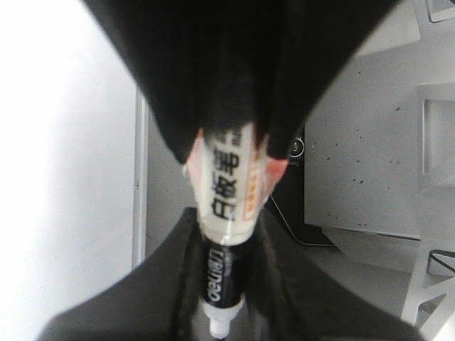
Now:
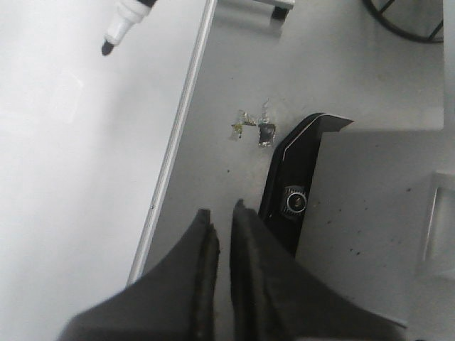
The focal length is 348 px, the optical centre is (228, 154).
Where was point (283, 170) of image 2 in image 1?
hidden
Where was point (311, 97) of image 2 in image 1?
hidden
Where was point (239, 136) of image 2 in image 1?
hidden
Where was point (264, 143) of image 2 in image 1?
hidden
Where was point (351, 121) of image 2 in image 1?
hidden
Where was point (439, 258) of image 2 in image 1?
[437, 169]
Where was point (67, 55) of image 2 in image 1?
out of view
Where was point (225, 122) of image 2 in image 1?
hidden
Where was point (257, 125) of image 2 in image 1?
hidden
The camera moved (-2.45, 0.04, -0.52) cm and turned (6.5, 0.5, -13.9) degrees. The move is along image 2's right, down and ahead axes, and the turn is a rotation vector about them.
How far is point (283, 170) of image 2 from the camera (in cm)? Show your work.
Same point in image 1: hidden, so can't triangulate
Depth ≈ 98.8 cm
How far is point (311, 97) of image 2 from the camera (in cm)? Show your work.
Same point in image 1: hidden, so can't triangulate
Depth ≈ 116.6 cm
